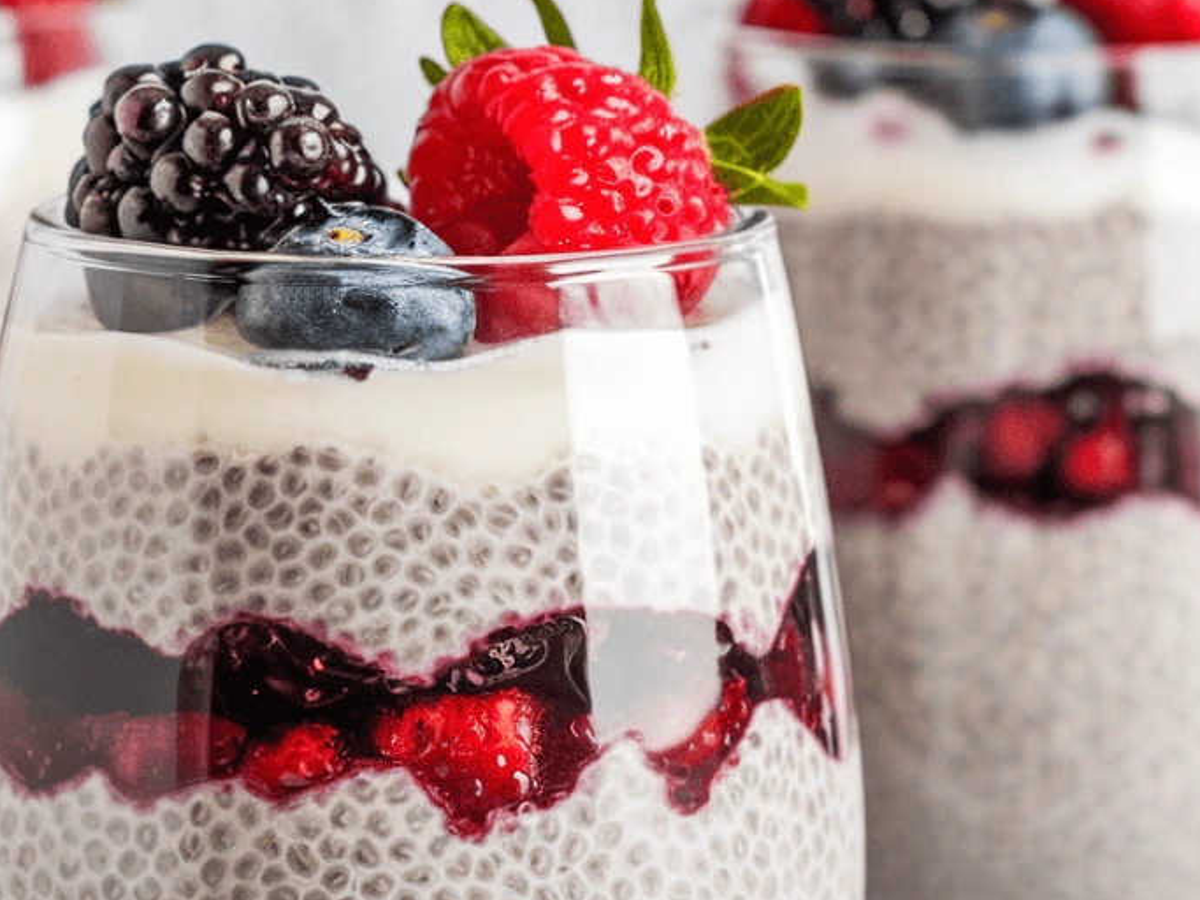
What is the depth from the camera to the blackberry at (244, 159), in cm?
52.4
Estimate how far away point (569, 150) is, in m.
0.525
